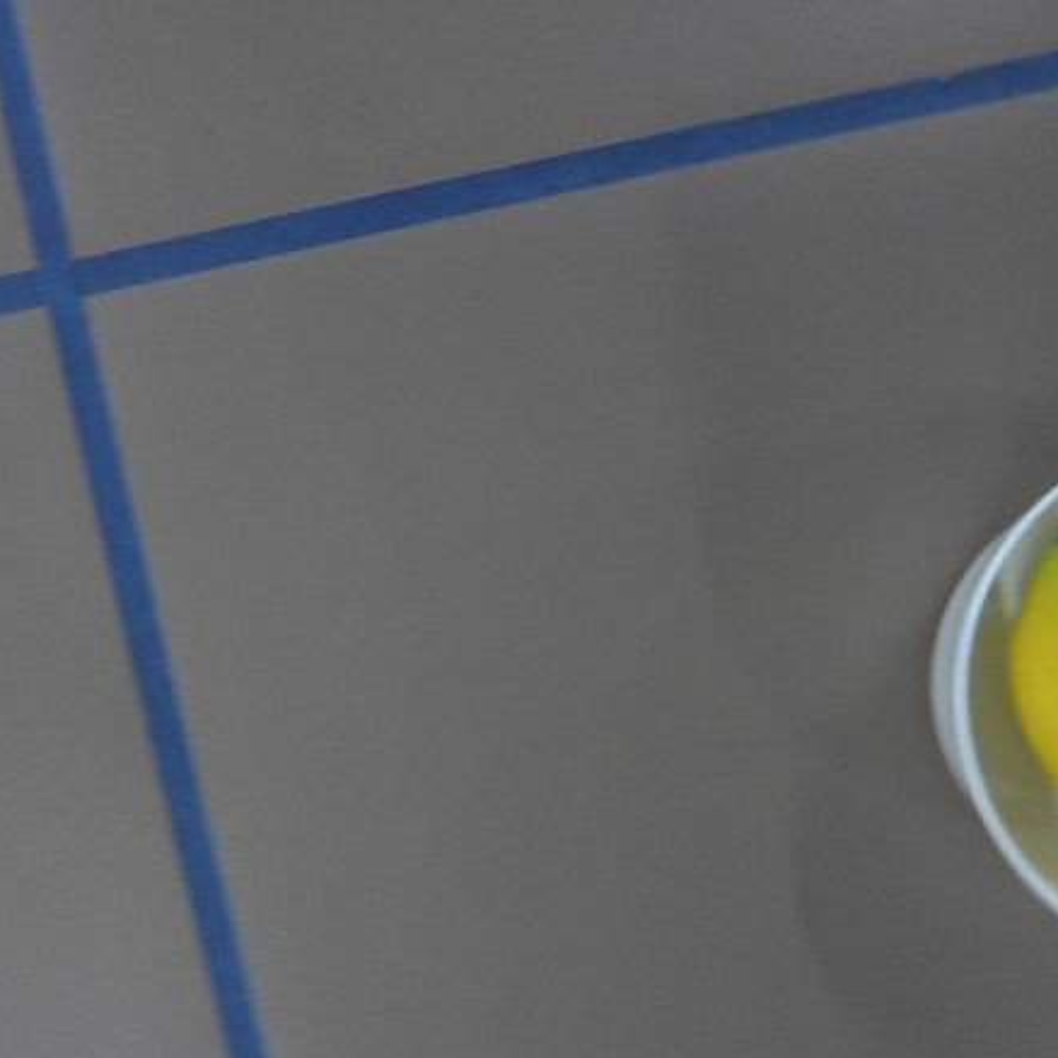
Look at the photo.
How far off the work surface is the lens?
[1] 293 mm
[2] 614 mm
[1]
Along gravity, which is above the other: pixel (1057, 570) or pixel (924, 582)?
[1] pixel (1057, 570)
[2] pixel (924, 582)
[1]
